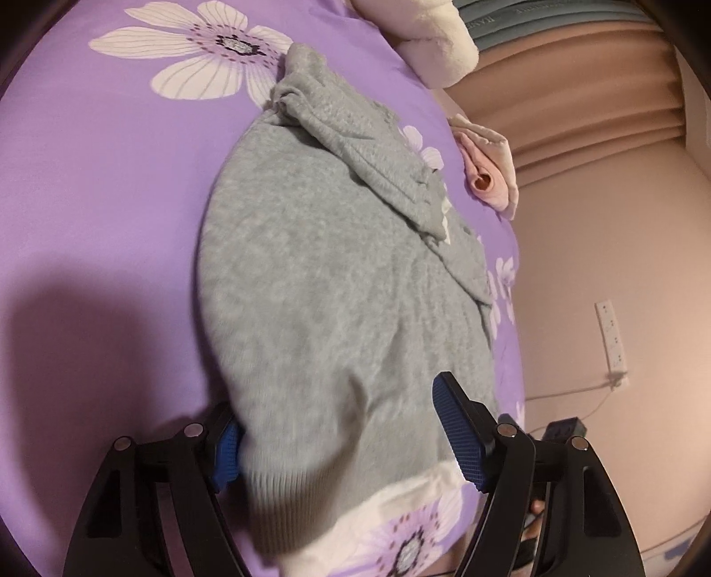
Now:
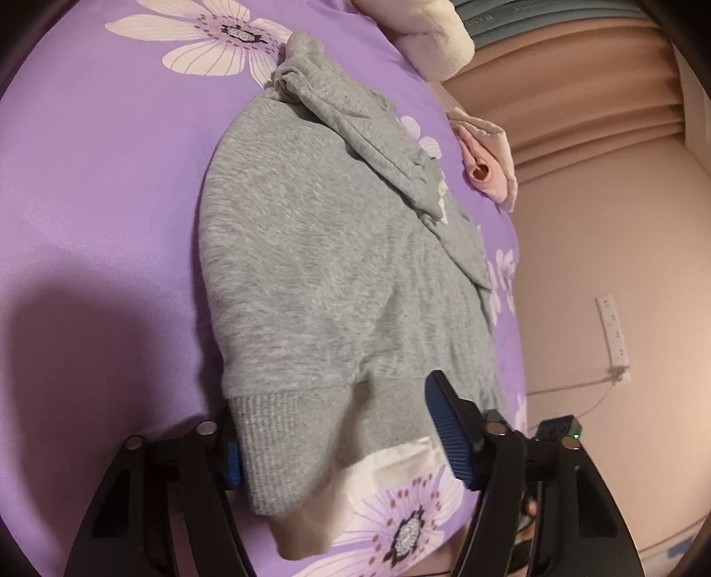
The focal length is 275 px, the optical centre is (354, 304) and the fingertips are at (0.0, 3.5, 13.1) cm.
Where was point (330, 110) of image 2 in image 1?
[334, 135]
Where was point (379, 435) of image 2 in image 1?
[386, 472]
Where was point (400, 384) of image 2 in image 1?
[405, 423]
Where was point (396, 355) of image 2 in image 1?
[402, 396]
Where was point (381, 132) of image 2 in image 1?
[385, 154]
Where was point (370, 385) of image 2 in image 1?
[377, 427]
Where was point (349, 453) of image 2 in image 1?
[356, 494]
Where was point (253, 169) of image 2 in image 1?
[253, 218]
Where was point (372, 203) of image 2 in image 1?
[377, 234]
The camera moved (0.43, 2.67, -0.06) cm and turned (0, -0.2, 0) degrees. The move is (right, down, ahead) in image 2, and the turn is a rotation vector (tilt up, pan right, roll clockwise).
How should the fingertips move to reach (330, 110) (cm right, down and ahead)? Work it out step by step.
Match in image 1: (334, 135)
Lens distortion: too large to triangulate
Estimated depth: about 17.5 cm
Right of the camera: about -1.9 cm
Down from the camera: about -15.2 cm
Offset = (right, down, depth) - fingertips = (-1.9, -15.2, 17.5) - (0.0, 3.5, 13.1) = (-1.9, -18.7, 4.4) cm
Between the fingers? no
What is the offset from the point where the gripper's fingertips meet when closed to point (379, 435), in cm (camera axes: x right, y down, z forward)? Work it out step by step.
Match in image 1: (386, 472)
Lens distortion: too large to triangulate
Estimated depth: about 13.6 cm
Right of the camera: about 1.4 cm
Down from the camera: about 7.0 cm
Offset = (right, down, depth) - fingertips = (1.4, 7.0, 13.6) - (0.0, 3.5, 13.1) = (1.4, 3.5, 0.5) cm
Between the fingers? no
